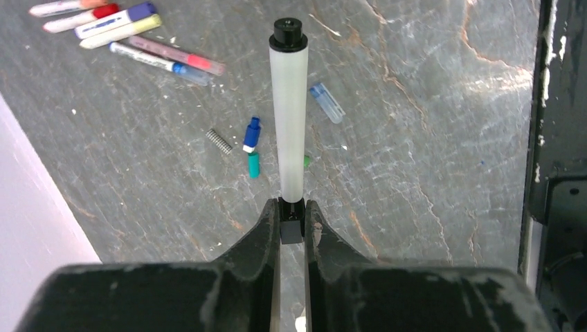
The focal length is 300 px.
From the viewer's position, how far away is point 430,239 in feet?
1.077

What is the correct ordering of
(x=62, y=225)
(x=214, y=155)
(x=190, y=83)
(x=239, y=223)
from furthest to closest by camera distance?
(x=62, y=225), (x=239, y=223), (x=214, y=155), (x=190, y=83)

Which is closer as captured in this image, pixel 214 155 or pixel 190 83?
pixel 190 83

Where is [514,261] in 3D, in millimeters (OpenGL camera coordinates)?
(224, -98, -306)

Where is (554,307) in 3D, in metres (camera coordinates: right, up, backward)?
(0.265, -0.145, -0.306)

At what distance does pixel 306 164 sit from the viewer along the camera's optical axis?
33.8 cm

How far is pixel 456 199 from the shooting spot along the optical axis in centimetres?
29.8

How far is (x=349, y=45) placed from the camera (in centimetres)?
26.9

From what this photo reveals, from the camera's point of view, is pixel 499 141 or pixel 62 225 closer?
pixel 499 141

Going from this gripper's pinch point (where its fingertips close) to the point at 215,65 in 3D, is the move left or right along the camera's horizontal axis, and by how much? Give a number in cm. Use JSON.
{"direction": "left", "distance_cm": 8.5}

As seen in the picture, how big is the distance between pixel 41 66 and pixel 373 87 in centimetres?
45.6

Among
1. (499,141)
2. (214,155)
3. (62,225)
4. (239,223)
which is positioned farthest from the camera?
(62,225)

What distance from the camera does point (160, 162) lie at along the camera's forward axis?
0.418 m

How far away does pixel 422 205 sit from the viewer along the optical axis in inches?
12.34

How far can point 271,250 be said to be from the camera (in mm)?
86

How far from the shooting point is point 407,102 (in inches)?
10.78

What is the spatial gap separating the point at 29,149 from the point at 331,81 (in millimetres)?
561

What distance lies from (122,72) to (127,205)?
22.5 cm

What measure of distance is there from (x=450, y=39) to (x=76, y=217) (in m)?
0.662

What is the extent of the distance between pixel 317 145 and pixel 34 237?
555 mm

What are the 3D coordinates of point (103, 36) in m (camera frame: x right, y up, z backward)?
(-0.226, 0.152, -0.343)

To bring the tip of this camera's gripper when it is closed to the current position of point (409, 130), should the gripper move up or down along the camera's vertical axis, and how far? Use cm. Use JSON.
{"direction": "up", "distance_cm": 5.3}

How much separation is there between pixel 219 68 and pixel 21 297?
55.0 cm

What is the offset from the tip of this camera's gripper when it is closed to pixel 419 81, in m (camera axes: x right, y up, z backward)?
(0.109, 0.094, -0.114)

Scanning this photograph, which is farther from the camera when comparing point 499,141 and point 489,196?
point 489,196

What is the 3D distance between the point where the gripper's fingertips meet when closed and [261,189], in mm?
234

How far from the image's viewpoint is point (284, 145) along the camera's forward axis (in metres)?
0.105
